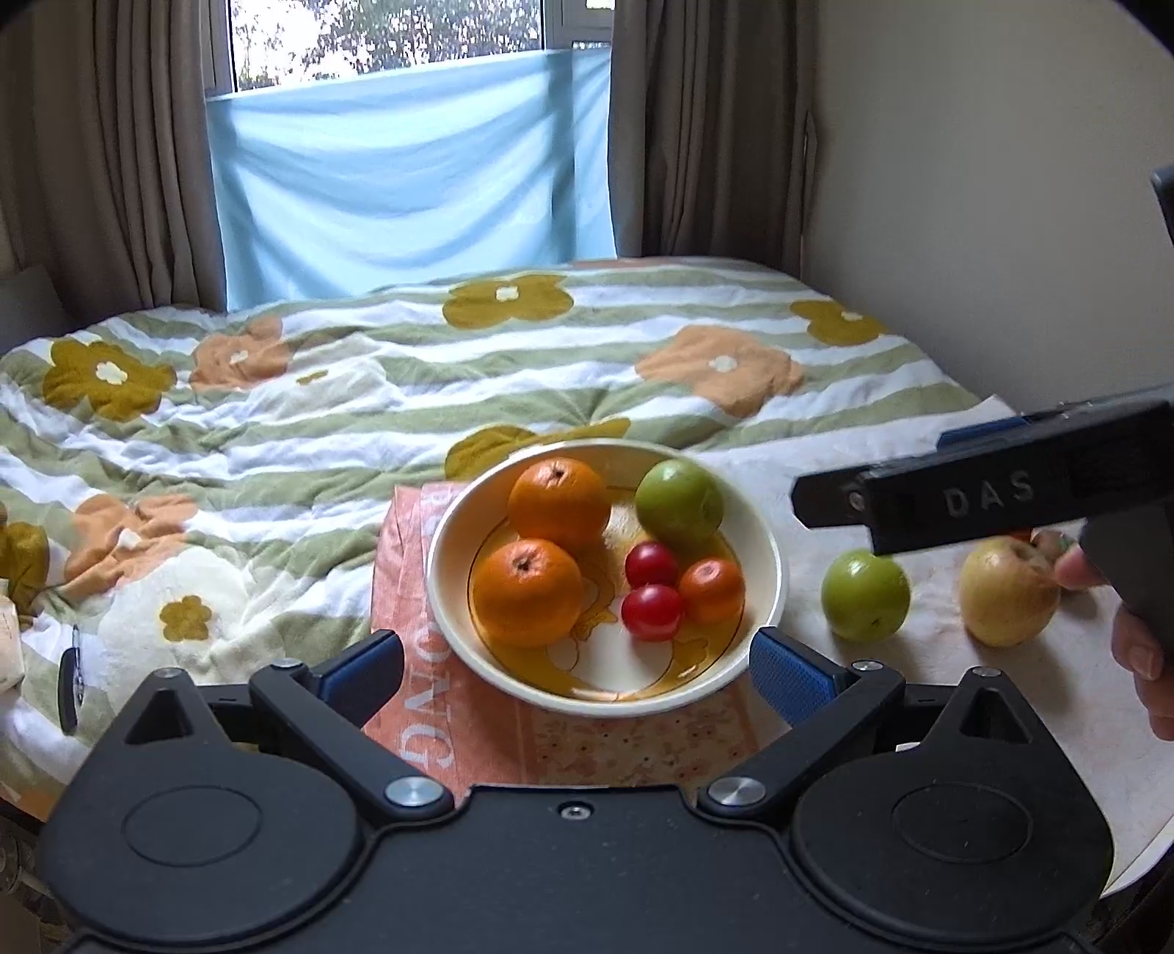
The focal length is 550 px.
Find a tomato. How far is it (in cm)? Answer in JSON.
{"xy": [650, 610], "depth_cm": 27.6}
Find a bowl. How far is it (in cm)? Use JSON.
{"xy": [596, 674], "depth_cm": 27.5}
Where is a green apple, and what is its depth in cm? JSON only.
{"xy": [866, 591], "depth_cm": 26.4}
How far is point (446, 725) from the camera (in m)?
0.257
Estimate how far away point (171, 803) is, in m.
0.047
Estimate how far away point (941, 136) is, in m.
0.769
